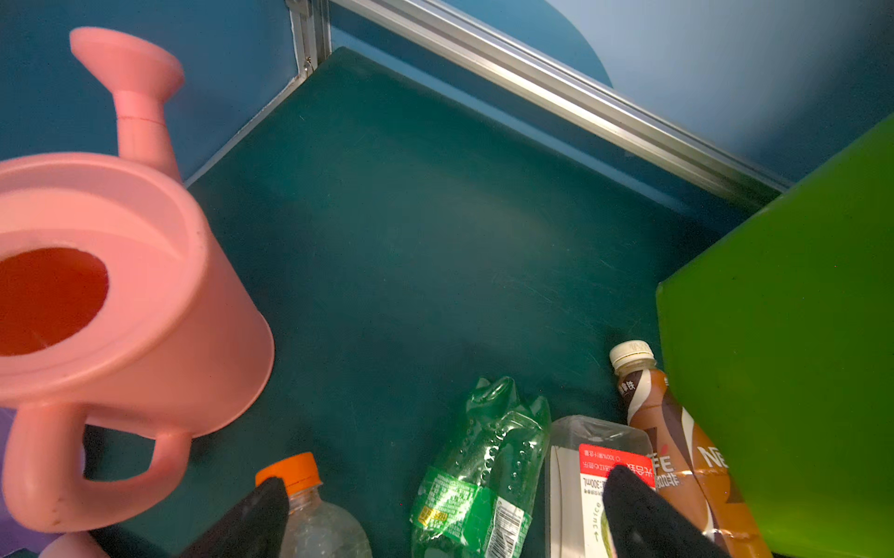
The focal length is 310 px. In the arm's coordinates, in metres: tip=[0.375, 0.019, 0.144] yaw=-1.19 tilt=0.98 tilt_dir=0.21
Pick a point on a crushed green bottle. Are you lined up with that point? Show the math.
Crushed green bottle: at (470, 516)
Going straight down, the gripper lands at: (388, 492)
Error right in the image ≈ 0.045 m
Error up in the image ≈ -0.012 m
Image right, in the arm's axes = (cos(yaw), sin(yaw)) = (cos(-1.19), sin(-1.19)) = (0.372, -0.928)
Image up, in the arm's axes = (-sin(yaw), cos(yaw)) = (0.928, 0.372)
Move = error right × image right + error up × image up = 0.045 × (0.372, -0.928) + (-0.012) × (0.928, 0.372) = (0.006, -0.046) m
New position = tip + move = (0.375, 0.019) + (0.006, -0.046) = (0.381, -0.027) m
Length of the move = √(0.006² + (-0.046)²) = 0.046 m
Lined up (within 0.02 m)? 0.046 ≥ 0.02, so no
